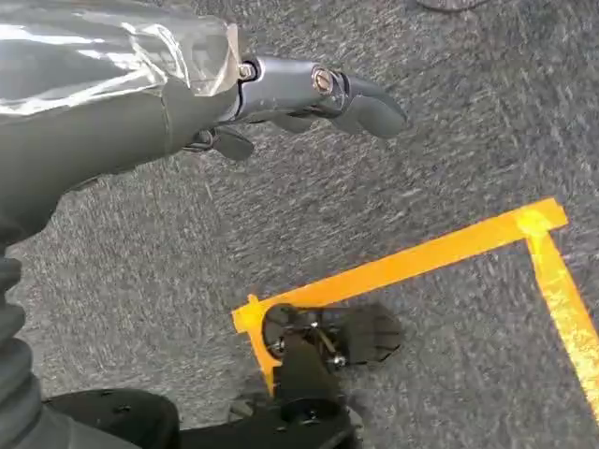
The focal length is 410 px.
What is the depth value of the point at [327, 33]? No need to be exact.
around 53 cm
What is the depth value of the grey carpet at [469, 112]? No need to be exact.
around 48 cm
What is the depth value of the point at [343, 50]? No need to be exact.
around 52 cm
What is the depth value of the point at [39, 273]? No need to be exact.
around 66 cm
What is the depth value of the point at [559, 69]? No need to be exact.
around 45 cm
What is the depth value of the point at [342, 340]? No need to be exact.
around 49 cm
